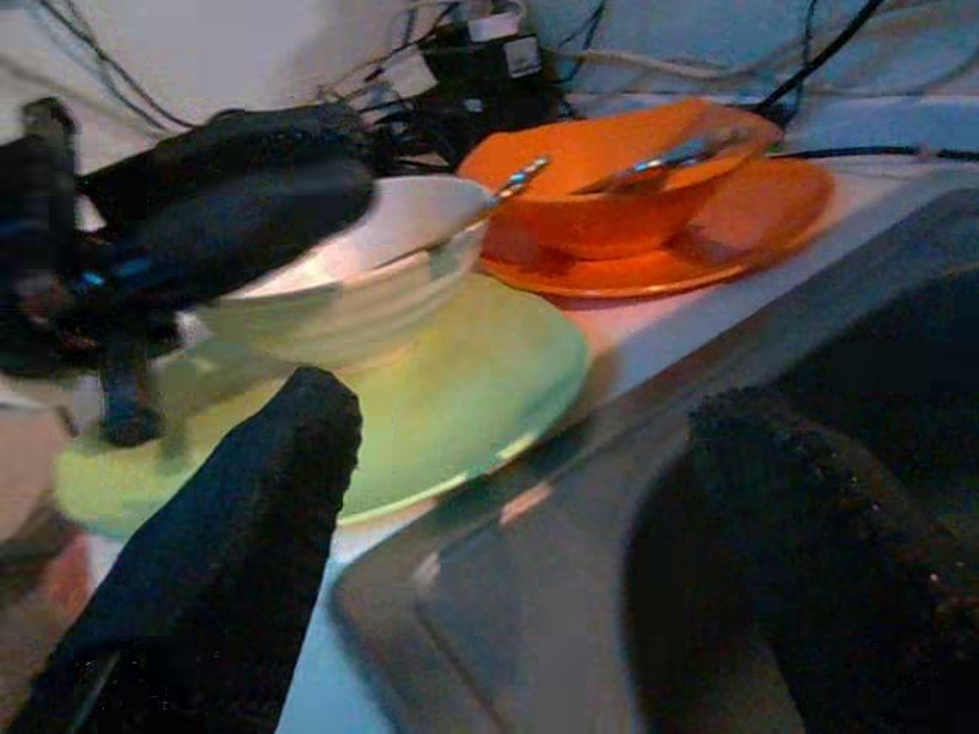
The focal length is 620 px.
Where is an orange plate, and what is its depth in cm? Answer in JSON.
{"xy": [745, 230], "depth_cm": 34.8}
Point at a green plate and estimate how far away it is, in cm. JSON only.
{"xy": [497, 367], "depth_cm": 26.5}
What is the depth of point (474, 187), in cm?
30.8
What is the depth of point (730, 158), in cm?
30.1
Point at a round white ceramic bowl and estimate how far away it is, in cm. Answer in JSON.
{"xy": [334, 314], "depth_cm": 23.4}
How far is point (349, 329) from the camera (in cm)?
24.5
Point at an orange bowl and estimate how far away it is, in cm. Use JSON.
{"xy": [578, 225], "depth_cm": 32.3}
